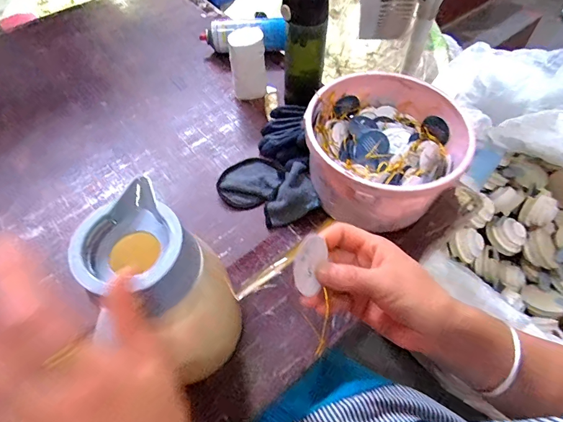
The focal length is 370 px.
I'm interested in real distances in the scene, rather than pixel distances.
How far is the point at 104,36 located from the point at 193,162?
1.531ft

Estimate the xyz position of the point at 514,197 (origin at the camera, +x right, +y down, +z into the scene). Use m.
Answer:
(0.508, -0.029, 0.805)

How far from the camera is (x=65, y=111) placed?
0.72 m

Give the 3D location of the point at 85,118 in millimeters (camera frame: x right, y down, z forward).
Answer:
(-373, -175, 702)

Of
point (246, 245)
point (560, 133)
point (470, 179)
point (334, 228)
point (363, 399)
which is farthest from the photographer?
point (470, 179)

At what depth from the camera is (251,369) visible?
45.8 cm

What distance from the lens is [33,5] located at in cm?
160.8

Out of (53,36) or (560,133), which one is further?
(53,36)

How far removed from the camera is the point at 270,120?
0.69 meters

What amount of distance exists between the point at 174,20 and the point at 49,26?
0.30m

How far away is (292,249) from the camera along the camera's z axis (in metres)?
0.54

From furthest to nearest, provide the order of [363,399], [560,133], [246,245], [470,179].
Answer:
[470,179]
[560,133]
[246,245]
[363,399]

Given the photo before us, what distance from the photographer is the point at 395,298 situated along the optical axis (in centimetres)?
29.8

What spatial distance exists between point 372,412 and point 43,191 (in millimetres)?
597

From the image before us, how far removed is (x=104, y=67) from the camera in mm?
804

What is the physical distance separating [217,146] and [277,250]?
23.4 cm

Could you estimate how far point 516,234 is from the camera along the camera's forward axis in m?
0.80

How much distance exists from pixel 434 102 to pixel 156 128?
19.09 inches

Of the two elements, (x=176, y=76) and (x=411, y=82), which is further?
(x=176, y=76)

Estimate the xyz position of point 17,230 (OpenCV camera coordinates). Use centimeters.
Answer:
(-40.0, 3.0, 55.9)

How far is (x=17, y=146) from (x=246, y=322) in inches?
20.99

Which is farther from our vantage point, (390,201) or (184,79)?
(184,79)

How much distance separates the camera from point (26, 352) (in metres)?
0.16
